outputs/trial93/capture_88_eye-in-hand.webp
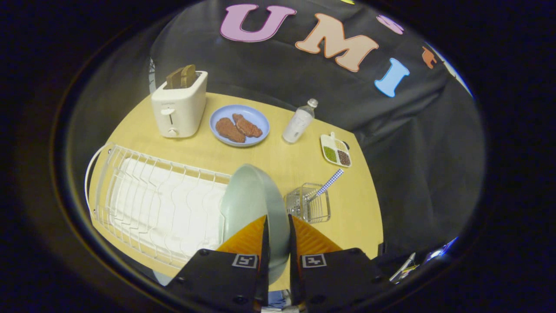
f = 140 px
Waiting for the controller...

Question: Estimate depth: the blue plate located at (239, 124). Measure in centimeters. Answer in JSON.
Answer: {"estimate_cm": 45.6}

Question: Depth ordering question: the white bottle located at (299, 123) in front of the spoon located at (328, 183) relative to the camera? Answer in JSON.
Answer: {"estimate": false}

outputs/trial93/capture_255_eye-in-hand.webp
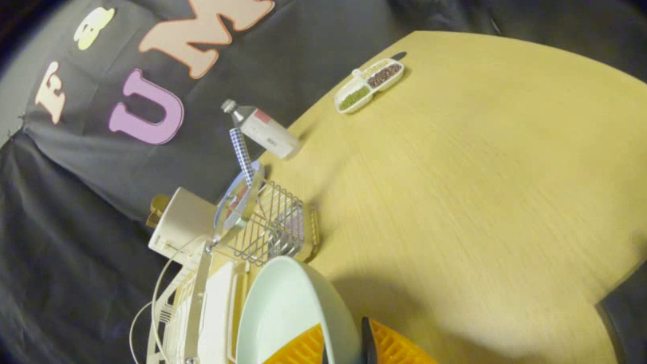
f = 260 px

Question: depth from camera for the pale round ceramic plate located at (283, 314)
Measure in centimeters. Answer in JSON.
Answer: {"estimate_cm": 20.5}

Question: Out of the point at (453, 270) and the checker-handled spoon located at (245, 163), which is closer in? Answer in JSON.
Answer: {"estimate": "point at (453, 270)"}

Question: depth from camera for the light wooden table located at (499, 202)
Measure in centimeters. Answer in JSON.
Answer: {"estimate_cm": 15.4}

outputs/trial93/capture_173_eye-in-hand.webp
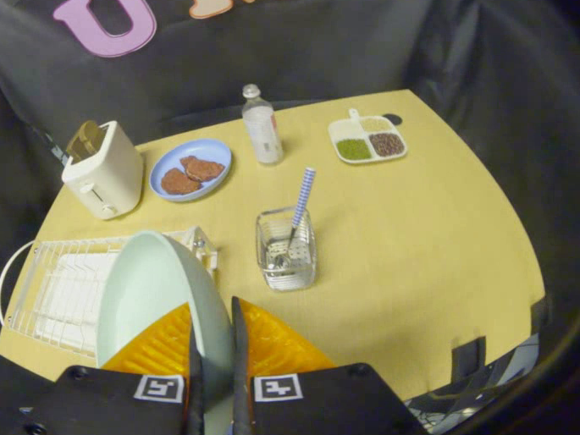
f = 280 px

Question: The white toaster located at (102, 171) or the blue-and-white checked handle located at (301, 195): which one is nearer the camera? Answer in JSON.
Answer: {"estimate": "blue-and-white checked handle"}

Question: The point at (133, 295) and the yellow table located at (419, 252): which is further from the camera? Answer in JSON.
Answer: {"estimate": "yellow table located at (419, 252)"}

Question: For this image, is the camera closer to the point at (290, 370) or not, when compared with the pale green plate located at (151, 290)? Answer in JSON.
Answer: {"estimate": true}

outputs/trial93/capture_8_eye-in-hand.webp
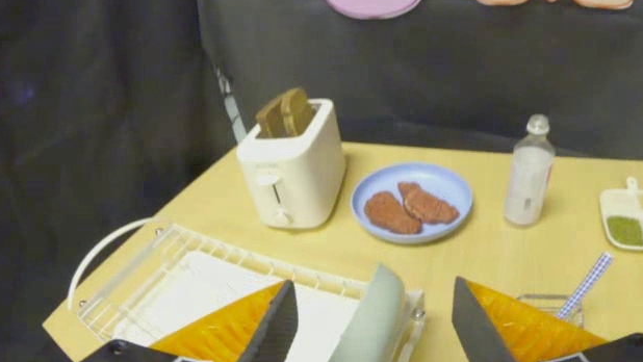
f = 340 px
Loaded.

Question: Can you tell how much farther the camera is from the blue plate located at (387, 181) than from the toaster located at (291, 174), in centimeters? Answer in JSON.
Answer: {"estimate_cm": 12.8}

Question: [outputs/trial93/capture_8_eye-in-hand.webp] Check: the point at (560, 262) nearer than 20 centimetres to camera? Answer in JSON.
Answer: {"estimate": false}

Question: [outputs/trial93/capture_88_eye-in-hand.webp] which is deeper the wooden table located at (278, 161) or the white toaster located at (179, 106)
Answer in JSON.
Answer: {"estimate": "wooden table"}

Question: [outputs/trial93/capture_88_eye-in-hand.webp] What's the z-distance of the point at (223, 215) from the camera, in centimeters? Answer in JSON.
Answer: {"estimate_cm": 24.8}

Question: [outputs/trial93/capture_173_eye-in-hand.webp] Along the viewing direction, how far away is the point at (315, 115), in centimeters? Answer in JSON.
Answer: {"estimate_cm": 70.4}

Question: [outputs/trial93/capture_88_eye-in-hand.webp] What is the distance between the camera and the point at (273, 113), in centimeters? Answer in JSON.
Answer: {"estimate_cm": 60.6}

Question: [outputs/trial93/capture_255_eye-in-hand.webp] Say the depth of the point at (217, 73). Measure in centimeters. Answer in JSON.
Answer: {"estimate_cm": 73.1}

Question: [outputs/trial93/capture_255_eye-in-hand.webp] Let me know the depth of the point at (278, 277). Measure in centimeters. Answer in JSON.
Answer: {"estimate_cm": 21.7}

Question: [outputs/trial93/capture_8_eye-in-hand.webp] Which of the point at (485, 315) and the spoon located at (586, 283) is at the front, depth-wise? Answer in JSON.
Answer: {"estimate": "point at (485, 315)"}

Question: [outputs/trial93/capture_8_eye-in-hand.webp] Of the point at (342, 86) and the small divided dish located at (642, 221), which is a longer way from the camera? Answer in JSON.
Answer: {"estimate": "point at (342, 86)"}

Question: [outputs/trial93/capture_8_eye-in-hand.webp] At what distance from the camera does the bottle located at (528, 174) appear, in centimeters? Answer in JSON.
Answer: {"estimate_cm": 41.2}

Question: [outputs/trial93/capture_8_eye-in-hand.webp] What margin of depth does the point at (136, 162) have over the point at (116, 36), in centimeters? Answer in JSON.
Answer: {"estimate_cm": 14.6}

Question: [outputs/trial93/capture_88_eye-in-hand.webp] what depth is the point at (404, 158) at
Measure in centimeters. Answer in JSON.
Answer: {"estimate_cm": 73.2}

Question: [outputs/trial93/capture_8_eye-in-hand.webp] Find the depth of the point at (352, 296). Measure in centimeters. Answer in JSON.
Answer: {"estimate_cm": 42.7}

